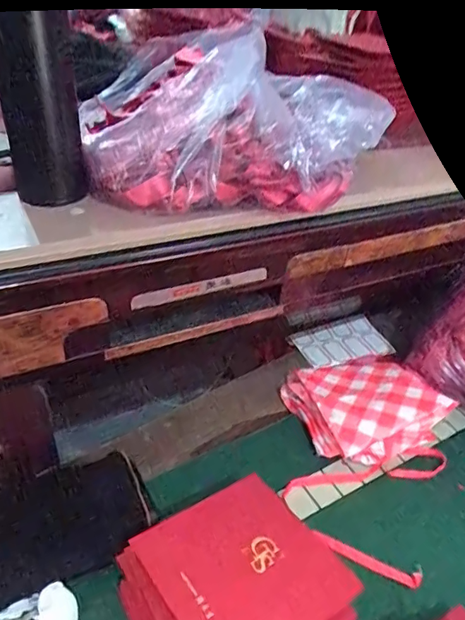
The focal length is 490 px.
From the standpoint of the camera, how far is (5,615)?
41.6 cm

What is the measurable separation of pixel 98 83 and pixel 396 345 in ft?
1.718

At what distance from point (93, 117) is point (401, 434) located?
48.9 centimetres

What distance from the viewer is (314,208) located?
488mm

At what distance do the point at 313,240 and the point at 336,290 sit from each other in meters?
0.095

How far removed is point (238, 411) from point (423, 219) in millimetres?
321

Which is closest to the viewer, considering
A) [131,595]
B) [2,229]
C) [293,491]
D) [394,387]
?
[131,595]

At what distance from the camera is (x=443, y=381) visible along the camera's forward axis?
24.15 inches

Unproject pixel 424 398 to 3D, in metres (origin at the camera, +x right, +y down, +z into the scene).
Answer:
(0.221, 0.102, 0.568)

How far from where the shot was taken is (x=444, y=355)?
60.4 cm

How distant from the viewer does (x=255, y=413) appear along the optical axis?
0.620 metres

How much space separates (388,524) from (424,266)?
0.321 meters

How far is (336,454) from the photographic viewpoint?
1.820ft

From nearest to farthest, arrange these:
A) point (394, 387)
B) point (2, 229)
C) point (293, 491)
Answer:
point (2, 229) < point (293, 491) < point (394, 387)

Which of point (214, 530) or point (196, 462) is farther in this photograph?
point (196, 462)

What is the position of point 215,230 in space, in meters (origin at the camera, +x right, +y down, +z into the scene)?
(-0.016, -0.076, 0.467)

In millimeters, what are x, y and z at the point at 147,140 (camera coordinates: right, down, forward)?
(-75, -151, 438)

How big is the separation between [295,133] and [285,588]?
1.275 feet

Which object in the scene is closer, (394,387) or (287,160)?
(287,160)

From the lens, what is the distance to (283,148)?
0.447m

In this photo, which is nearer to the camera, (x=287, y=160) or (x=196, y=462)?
(x=287, y=160)

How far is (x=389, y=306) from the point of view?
683 millimetres

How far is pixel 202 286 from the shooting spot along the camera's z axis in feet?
1.598
